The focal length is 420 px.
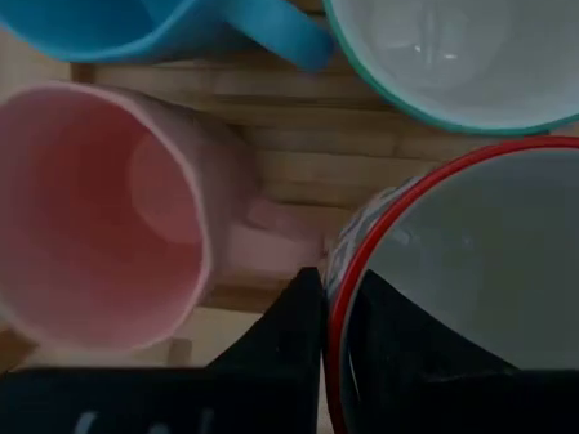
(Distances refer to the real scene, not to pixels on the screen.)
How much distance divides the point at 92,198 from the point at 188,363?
0.410ft

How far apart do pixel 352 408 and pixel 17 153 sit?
13.4cm

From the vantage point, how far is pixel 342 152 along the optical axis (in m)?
0.211

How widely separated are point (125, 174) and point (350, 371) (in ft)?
0.526

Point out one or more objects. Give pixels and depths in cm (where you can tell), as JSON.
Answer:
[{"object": "red-rimmed mug", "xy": [529, 277]}, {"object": "pink mug", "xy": [79, 213], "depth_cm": 17.7}]

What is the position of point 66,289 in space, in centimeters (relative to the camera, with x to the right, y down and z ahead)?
(-8.1, 2.6, 15.3)

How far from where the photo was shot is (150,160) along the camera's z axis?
8.19 inches

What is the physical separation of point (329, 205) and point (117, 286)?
108mm

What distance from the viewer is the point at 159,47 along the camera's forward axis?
0.385ft

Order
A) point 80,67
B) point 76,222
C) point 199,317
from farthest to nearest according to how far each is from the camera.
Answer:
1. point 199,317
2. point 80,67
3. point 76,222

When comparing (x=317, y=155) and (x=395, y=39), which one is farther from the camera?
(x=317, y=155)

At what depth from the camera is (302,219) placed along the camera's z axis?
0.219m

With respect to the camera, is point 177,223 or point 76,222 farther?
point 177,223

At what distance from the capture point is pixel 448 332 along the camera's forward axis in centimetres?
6.9

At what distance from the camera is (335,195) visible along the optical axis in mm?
217

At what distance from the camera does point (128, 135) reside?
191mm

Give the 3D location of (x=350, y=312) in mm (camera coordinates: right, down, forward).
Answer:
(12, 19, 84)

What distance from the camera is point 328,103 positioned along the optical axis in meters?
0.206
